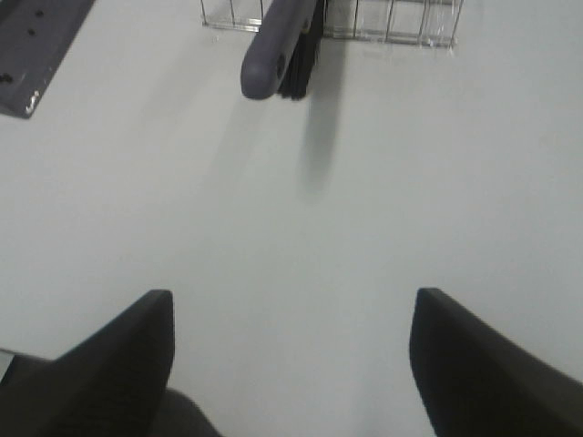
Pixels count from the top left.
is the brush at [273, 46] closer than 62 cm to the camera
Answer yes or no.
Yes.
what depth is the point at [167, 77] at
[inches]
20.2 in.
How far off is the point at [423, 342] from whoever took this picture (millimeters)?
112 mm.
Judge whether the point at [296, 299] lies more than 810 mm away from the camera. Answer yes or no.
No.
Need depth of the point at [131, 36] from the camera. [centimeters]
55.2 cm.
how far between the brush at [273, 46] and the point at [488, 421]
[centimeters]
28.4 cm.
